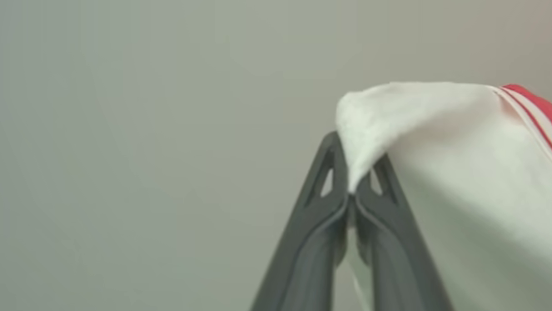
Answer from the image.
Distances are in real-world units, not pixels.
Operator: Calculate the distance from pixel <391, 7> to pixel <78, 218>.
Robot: 30.8 cm
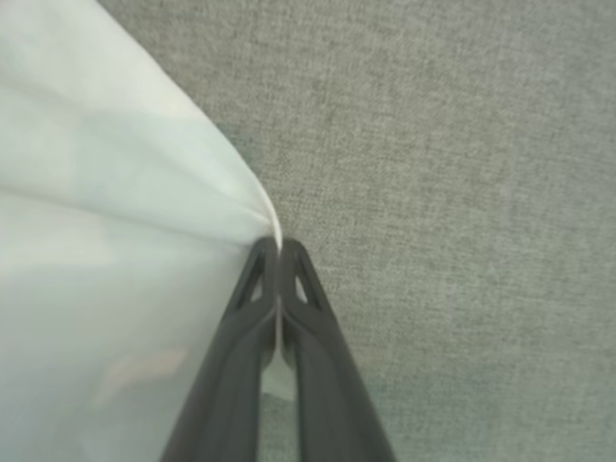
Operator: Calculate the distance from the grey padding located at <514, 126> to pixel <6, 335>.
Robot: 13.8 cm
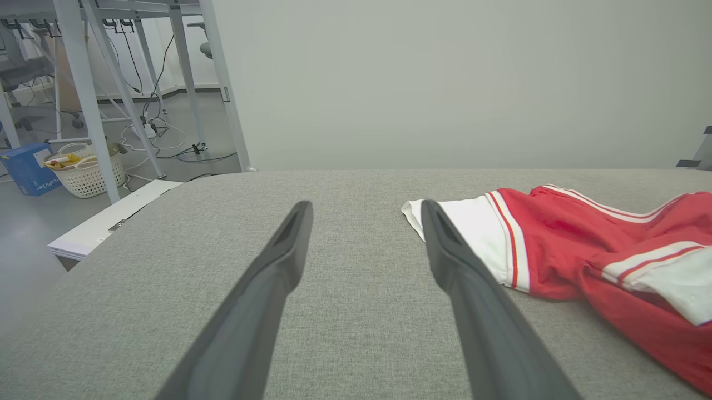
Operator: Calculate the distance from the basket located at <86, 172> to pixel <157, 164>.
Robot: 25.0 cm
